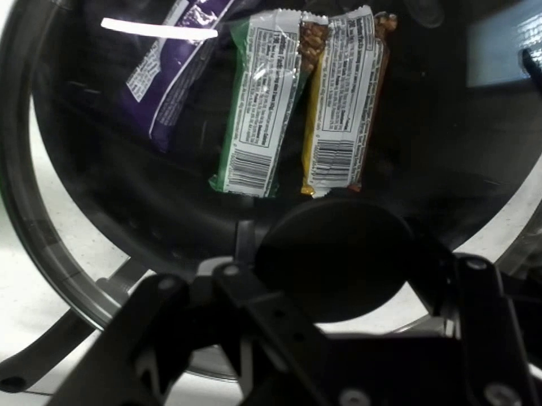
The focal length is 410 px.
By how much does the camera's distance to the surface at column 62, row 231 exceed its distance to the purple bar at column 175, row 74, in cm? Reply in plain English. -> The depth offset of the surface at column 62, row 231 relative to the purple bar at column 175, row 74 is 12.0 cm.
Is it more than 30 cm from the camera to the yellow bar at column 341, row 107? -> no
distance camera the green bar at column 259, row 107
[cm] Reply in plain English. -> The green bar at column 259, row 107 is at a depth of 24.6 cm.
Who's farther from the camera here, the surface at column 79, row 234 or the surface at column 476, row 264? Reply in plain English. -> Measured from the camera, the farther of the surface at column 79, row 234 and the surface at column 476, row 264 is the surface at column 79, row 234.
Checking: how far is the surface at column 253, row 88 from my camera right now, in cm? Reply in plain English. -> The surface at column 253, row 88 sits 23.9 cm from the camera.
Camera-to-surface at column 29, row 361 range, in cm? Reply in plain English. -> In camera coordinates, the surface at column 29, row 361 has a depth of 31.4 cm.
